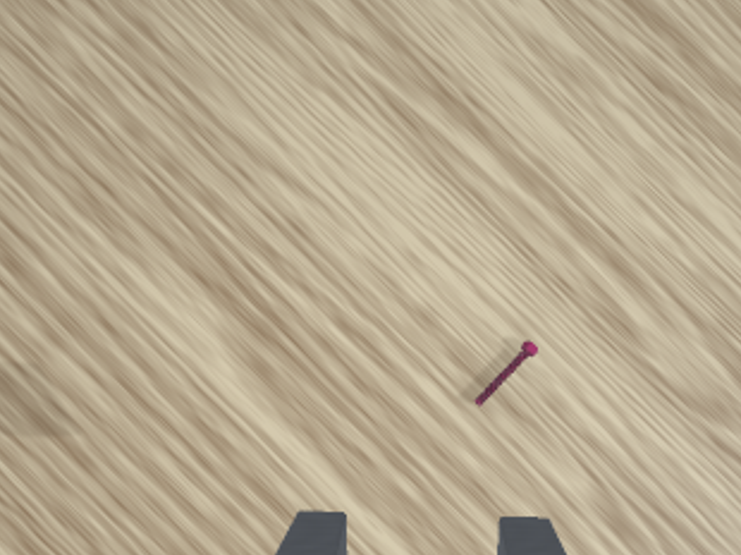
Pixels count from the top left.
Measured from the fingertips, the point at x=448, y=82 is 15.9 cm away.
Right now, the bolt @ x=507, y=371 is 8.4 cm from the gripper tips.
